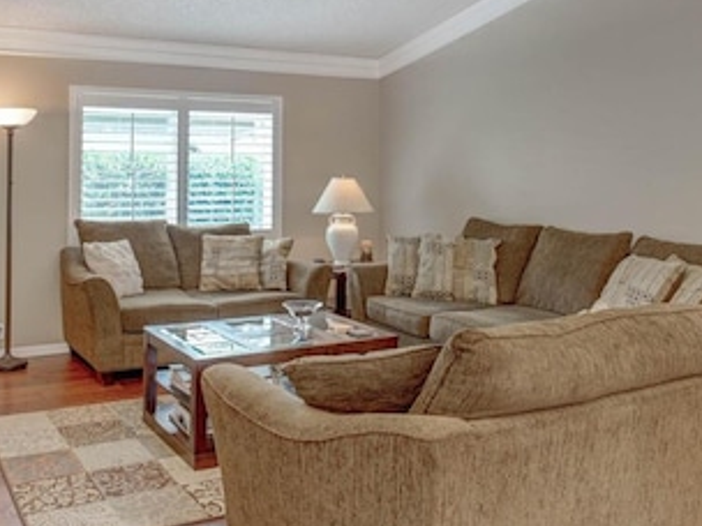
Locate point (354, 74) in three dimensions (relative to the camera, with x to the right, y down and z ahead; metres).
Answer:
(0.01, -1.75, 6.59)

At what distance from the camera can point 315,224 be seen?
6528 mm

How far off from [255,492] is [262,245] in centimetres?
337

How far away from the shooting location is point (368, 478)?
5.78ft

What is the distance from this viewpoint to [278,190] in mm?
6281

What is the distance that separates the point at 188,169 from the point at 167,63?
0.88m

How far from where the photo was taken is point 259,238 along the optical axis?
18.1ft

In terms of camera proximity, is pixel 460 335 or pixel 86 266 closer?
pixel 460 335

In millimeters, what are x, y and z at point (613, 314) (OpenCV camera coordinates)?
(660, 125, 1963)

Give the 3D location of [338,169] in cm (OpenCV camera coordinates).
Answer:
(-14, -87, 659)

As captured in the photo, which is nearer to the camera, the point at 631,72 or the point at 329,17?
the point at 631,72

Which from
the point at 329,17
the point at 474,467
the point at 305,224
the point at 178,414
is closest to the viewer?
the point at 474,467

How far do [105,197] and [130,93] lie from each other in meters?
0.85

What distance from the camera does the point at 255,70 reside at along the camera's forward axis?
6.05 m

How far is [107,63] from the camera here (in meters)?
5.36

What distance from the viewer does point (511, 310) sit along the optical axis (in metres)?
4.81

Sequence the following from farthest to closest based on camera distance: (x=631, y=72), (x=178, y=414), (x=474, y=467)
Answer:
(x=631, y=72)
(x=178, y=414)
(x=474, y=467)

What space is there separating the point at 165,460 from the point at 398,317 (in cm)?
196

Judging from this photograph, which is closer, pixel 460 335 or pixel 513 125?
pixel 460 335

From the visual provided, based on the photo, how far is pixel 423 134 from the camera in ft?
20.5

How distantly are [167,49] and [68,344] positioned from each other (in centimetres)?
244

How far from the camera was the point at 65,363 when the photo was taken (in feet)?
16.4

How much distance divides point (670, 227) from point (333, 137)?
10.0 feet
